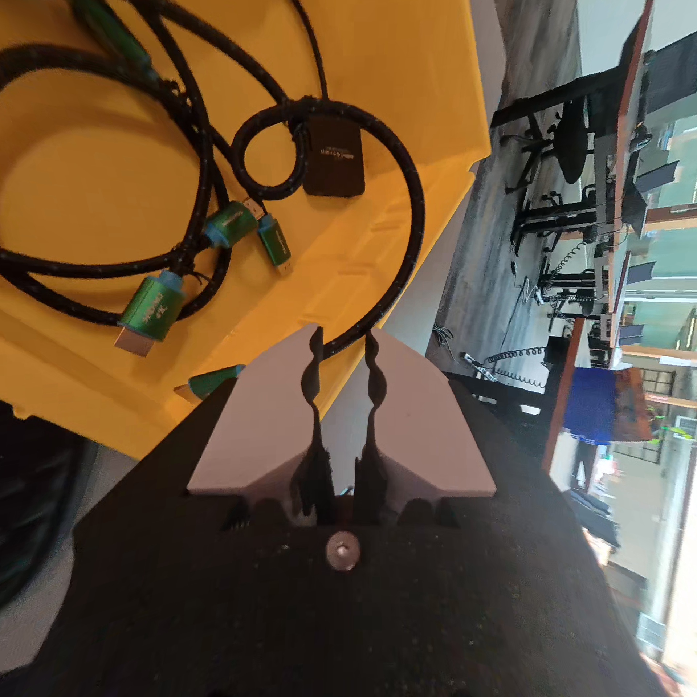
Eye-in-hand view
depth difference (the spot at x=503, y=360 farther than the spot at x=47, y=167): 2.884 m
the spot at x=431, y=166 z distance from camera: 0.244 m
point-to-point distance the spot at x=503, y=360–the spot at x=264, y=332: 3.274 m
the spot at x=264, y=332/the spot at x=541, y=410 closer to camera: the spot at x=264, y=332
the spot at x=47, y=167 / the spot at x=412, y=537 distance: 0.197 m
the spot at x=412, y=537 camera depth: 0.052 m
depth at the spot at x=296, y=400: 0.086 m
